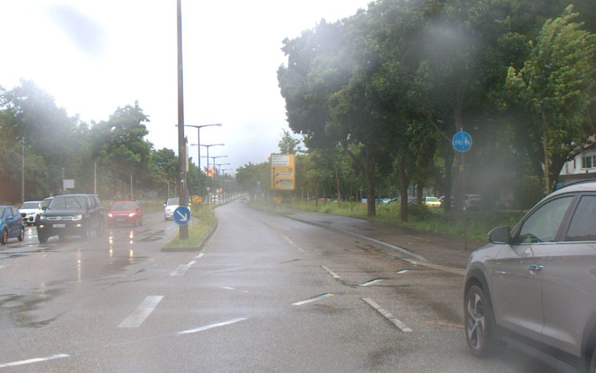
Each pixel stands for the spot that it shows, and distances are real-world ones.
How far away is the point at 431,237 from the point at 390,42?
8526mm

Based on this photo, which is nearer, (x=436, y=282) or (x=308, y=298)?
(x=308, y=298)

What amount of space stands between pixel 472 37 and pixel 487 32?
78 cm

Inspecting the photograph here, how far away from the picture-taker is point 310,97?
40.6 m

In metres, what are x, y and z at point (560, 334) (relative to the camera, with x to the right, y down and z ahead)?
(1.99, 1.07, 5.71)

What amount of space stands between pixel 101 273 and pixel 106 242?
36.7 inches

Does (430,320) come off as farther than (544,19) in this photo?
No

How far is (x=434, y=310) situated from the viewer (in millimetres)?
10439

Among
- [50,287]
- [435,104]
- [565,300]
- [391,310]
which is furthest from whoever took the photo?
[435,104]

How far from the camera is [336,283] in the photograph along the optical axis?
1353cm

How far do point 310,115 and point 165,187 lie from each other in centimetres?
2435

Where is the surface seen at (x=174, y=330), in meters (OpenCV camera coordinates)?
(-1.43, 1.58, 8.42)

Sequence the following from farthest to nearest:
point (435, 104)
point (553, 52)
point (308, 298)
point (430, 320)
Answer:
point (435, 104)
point (553, 52)
point (308, 298)
point (430, 320)

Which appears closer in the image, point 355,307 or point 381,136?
point 355,307

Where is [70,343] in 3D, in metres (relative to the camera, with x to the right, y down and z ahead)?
(-2.35, 1.54, 7.45)

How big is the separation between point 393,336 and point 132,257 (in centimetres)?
1600

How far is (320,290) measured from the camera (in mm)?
12318

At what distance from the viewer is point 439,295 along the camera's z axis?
11906mm

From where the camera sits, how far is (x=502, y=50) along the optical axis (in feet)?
99.7

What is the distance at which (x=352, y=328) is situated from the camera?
28.8 ft

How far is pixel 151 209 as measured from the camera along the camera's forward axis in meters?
23.2

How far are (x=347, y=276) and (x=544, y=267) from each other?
362 inches

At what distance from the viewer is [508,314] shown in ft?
21.6
